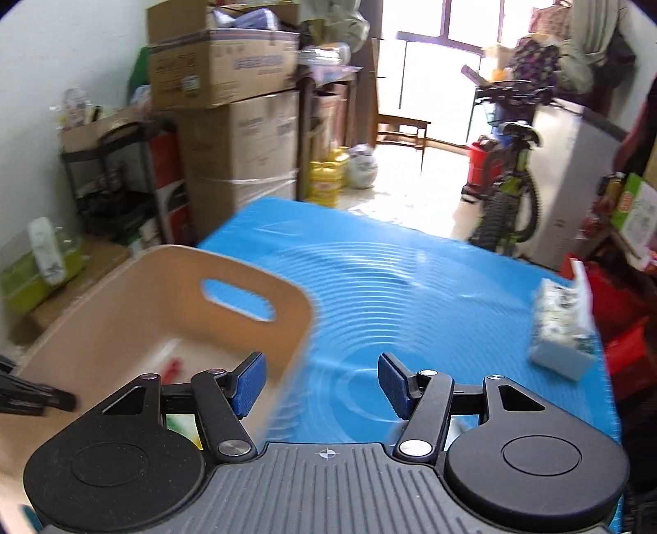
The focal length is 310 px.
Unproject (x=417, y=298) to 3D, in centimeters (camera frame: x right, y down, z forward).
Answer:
(12.1, 1.3, 41.0)

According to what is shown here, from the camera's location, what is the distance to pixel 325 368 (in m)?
0.323

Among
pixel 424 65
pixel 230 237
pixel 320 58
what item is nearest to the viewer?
pixel 230 237

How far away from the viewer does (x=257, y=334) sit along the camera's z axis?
0.298 meters

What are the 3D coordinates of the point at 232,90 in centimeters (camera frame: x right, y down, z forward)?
(-27.4, -56.4, 71.0)

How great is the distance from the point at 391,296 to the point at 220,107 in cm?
74.7

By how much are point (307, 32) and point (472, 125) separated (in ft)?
6.346

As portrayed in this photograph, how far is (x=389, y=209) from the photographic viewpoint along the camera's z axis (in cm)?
160.0

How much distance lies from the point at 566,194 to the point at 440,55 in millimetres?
2108

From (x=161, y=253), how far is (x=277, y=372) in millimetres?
169

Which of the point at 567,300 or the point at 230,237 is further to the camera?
the point at 230,237

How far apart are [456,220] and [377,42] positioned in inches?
52.52

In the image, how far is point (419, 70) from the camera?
2289 millimetres

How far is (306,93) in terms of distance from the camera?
1.033 meters

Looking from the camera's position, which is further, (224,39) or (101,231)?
(101,231)

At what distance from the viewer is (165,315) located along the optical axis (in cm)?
31.6

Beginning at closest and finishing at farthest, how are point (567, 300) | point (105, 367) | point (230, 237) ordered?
point (105, 367), point (567, 300), point (230, 237)

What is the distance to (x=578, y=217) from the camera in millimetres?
1018

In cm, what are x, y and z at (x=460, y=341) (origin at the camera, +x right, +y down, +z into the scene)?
(16.5, 6.5, 35.5)

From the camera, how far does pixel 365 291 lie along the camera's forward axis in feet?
1.366

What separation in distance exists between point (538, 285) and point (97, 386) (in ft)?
2.120

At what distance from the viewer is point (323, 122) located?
138.6 centimetres

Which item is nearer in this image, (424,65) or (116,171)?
(116,171)
